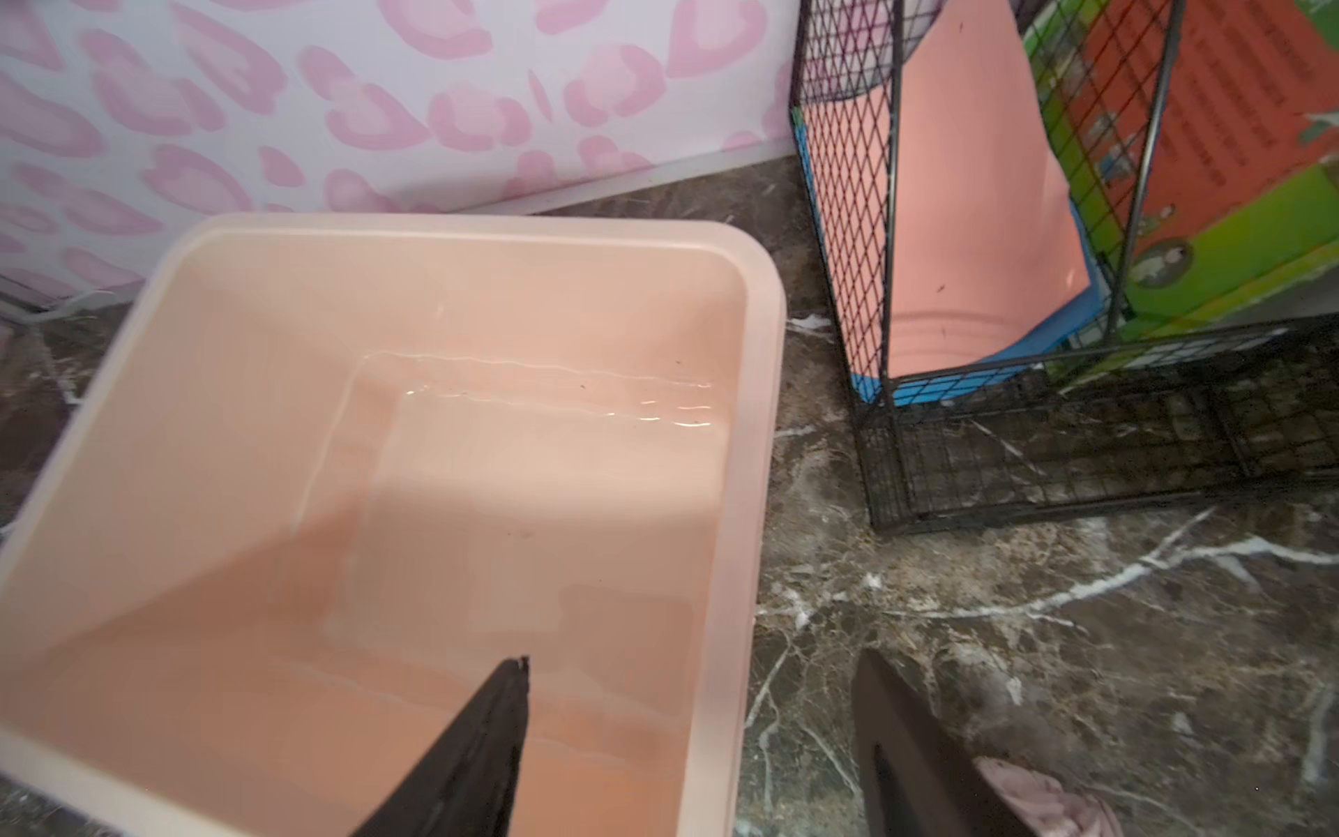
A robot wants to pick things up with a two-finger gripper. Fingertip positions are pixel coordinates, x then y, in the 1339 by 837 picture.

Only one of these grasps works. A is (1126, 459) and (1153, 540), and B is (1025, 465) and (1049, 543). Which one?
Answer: A

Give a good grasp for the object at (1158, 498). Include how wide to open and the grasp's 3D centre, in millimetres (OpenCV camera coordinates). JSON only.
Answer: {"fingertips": [[1112, 450], [1158, 554]], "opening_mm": 52, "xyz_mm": [248, 39, 246]}

